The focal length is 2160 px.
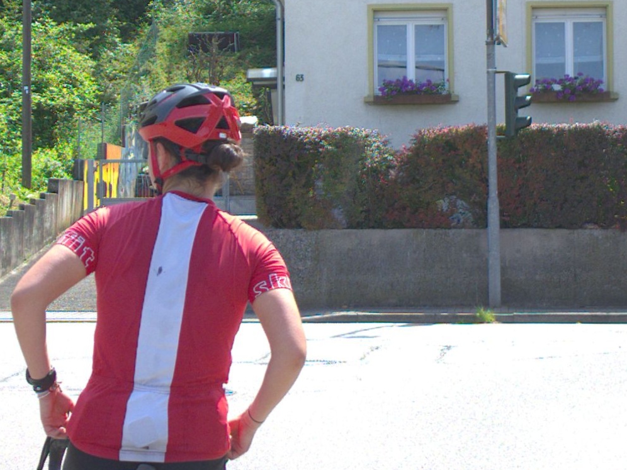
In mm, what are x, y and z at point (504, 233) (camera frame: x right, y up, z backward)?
(2610, 25, -29656)

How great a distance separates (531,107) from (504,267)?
2.21 metres

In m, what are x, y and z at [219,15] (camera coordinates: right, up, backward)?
(-2.64, 6.12, -60.32)

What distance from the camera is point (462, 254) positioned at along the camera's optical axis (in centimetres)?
2970

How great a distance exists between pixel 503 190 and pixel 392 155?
1597mm

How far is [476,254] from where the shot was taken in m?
29.7

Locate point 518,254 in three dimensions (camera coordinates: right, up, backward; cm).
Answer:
(277, -26, -2934)

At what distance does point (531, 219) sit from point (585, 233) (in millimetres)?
749

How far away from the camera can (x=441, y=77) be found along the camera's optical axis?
127 feet

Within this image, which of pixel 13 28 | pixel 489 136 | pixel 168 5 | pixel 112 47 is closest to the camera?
pixel 489 136

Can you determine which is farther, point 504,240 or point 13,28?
point 13,28

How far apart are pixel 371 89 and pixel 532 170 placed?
6130 mm

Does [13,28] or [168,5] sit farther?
[168,5]

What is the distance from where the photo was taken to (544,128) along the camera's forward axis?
29.5m

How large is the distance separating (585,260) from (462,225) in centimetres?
173

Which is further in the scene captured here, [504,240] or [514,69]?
[514,69]

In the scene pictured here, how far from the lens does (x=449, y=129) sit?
29605 mm

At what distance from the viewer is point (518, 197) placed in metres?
29.5

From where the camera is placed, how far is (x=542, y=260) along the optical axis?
2963 cm

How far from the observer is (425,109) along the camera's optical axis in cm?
3504

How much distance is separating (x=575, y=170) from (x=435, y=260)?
7.42 ft

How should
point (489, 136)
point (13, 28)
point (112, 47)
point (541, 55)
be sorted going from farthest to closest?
1. point (112, 47)
2. point (13, 28)
3. point (541, 55)
4. point (489, 136)

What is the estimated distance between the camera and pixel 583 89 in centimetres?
3458
